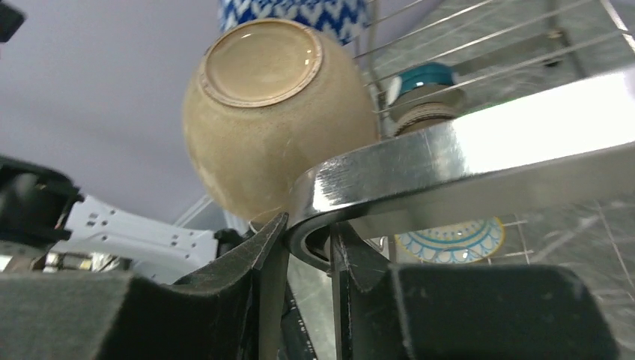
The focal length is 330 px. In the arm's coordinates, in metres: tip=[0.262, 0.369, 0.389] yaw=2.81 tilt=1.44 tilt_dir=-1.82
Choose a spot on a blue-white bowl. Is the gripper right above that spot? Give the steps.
Blue-white bowl: at (463, 243)
Going straight down, the gripper lands at: (469, 322)
Gap right in the image ≈ 0.019 m
Gap up in the image ≈ 0.095 m
Image right, in the arm's axes = (cos(yaw), sin(yaw)) = (cos(2.81), sin(2.81)) = (-0.946, 0.326)
Image up, in the arm's axes = (-sin(yaw), cos(yaw)) = (-0.326, -0.946)
Move = gap right * image right + gap up * image up = 0.019 * (-0.946, 0.326) + 0.095 * (-0.326, -0.946) = (-0.049, -0.084) m
Target = tip + move = (0.262, 0.369) + (-0.049, -0.084) = (0.213, 0.285) m
Length of the move = sqrt((-0.049)^2 + (-0.084)^2) = 0.097 m
Lined up (within 0.02 m)? 0.097 >= 0.02, so no
